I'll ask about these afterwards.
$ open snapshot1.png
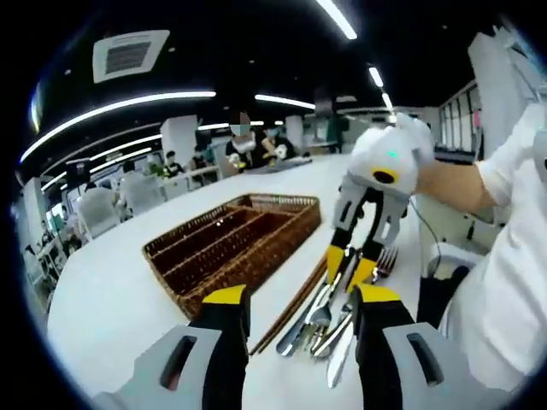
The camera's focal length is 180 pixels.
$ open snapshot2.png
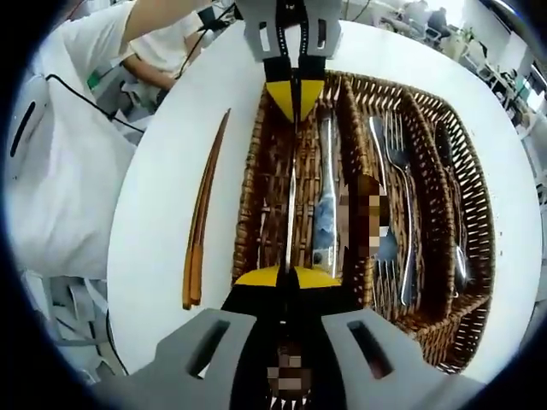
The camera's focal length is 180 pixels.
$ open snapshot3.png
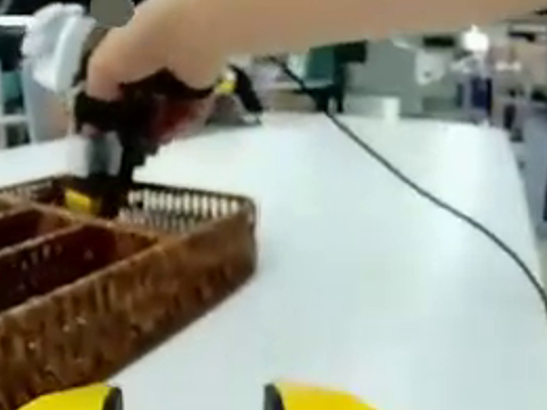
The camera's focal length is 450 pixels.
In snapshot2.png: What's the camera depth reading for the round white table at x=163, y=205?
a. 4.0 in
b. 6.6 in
b. 6.6 in
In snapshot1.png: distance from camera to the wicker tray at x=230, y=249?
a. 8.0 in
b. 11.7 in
b. 11.7 in
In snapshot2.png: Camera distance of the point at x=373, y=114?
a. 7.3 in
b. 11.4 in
a. 7.3 in
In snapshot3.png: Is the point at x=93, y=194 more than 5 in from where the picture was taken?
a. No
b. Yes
b. Yes
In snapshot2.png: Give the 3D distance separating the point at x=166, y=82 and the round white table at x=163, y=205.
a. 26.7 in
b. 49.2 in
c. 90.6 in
a. 26.7 in
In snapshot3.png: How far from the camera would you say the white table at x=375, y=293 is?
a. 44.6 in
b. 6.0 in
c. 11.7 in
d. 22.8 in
c. 11.7 in
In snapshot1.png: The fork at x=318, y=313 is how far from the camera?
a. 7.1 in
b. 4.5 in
a. 7.1 in
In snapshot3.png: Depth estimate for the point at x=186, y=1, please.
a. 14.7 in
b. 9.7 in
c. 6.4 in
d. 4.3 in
b. 9.7 in
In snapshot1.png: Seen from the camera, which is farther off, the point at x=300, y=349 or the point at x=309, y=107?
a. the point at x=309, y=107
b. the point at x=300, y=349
a. the point at x=309, y=107
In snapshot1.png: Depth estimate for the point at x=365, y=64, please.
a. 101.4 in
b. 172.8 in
a. 101.4 in
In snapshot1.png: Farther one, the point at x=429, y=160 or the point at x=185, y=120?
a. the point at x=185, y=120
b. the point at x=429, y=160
a. the point at x=185, y=120
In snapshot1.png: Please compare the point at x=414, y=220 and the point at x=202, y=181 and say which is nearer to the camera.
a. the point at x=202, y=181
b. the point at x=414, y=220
b. the point at x=414, y=220
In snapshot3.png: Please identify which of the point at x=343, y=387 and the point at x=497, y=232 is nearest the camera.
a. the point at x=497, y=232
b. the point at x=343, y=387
b. the point at x=343, y=387
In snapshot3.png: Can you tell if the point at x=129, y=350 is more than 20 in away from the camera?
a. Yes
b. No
b. No
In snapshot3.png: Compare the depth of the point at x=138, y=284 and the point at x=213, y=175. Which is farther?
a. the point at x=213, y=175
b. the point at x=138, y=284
a. the point at x=213, y=175
